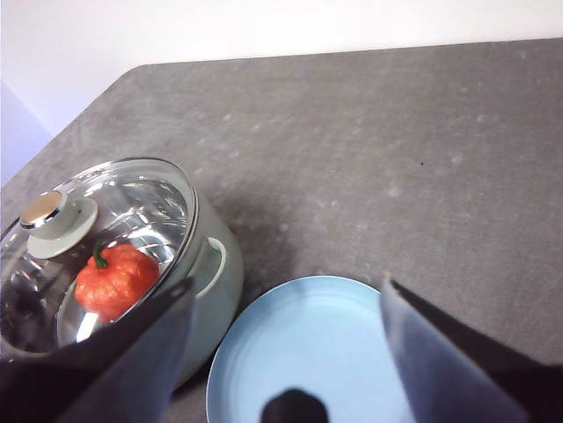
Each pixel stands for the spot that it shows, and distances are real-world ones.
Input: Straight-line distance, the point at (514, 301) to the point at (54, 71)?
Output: Roughly 1.298 metres in a straight line.
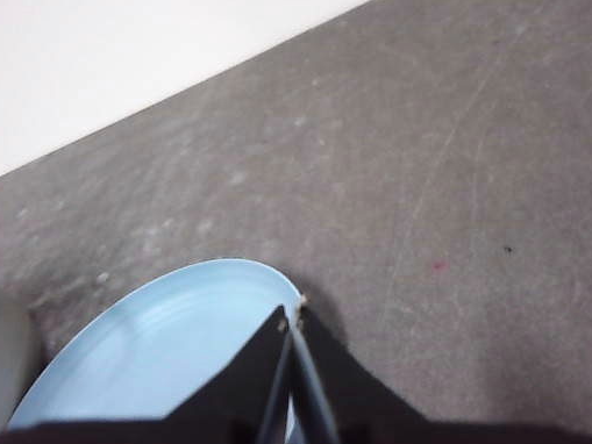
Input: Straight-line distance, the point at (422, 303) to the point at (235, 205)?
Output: Roughly 0.213 metres in a straight line.
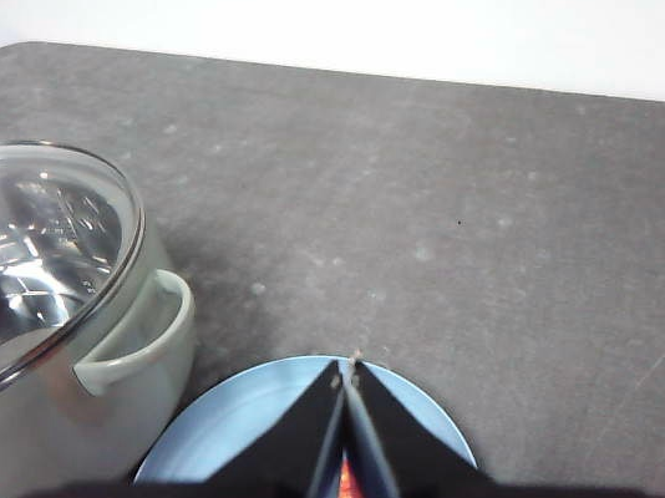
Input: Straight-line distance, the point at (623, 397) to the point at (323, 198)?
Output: Roughly 0.316 metres in a straight line.
